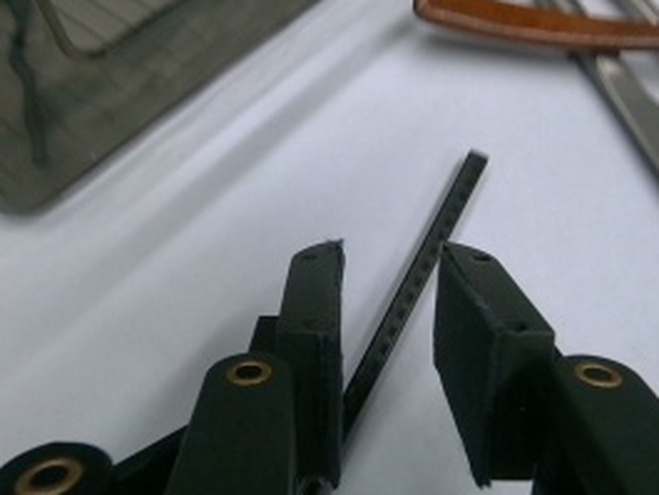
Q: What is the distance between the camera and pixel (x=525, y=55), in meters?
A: 0.184m
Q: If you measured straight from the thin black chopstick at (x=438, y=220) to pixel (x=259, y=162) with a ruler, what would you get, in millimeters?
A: 56mm
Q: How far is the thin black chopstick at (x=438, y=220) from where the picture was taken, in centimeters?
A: 15.1cm
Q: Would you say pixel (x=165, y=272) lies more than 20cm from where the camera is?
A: no
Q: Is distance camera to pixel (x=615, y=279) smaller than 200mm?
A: yes
